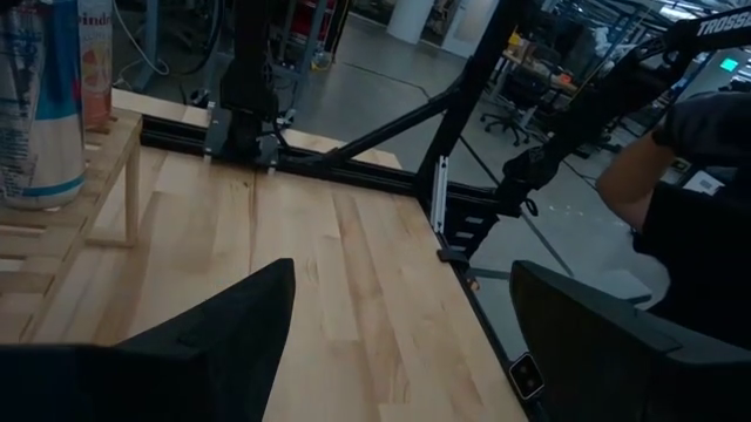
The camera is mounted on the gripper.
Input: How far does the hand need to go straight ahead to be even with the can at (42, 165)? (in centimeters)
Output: Estimated 12.6 cm.
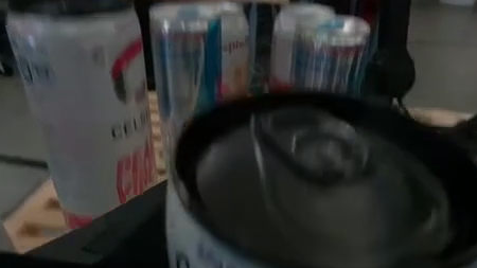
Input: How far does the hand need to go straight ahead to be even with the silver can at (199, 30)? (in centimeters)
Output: Estimated 15.0 cm.
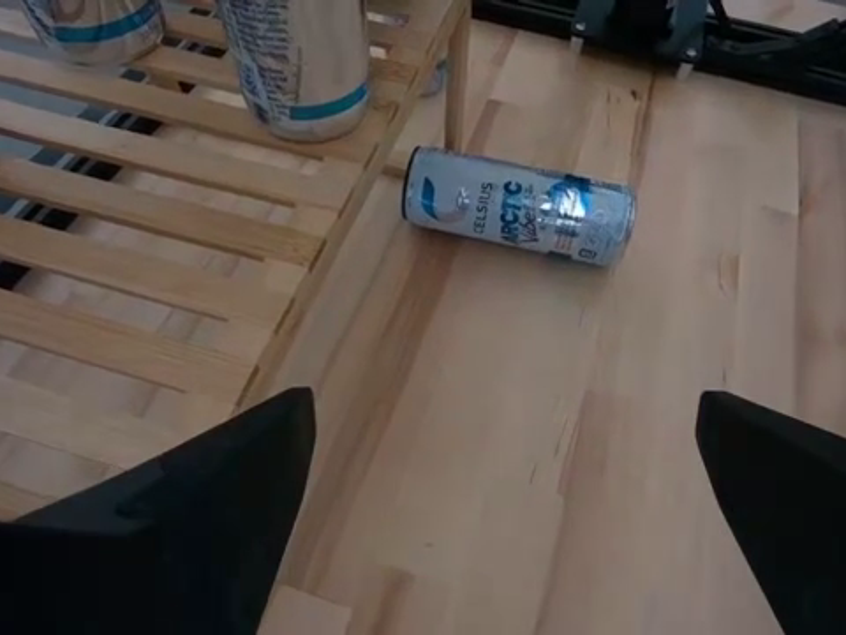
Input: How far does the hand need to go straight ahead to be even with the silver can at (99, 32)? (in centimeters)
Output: Estimated 16.3 cm.
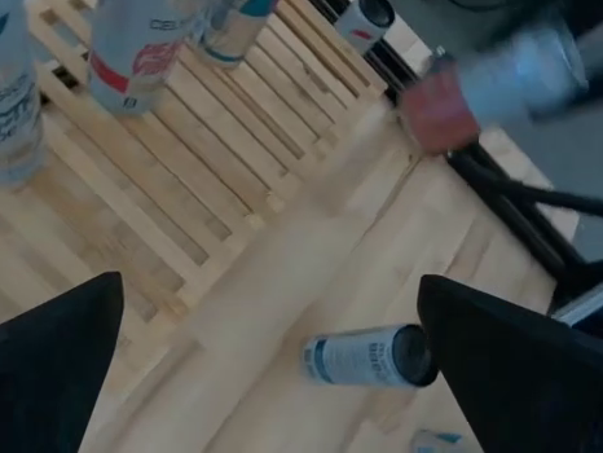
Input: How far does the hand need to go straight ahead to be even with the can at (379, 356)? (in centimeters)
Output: Estimated 21.5 cm.
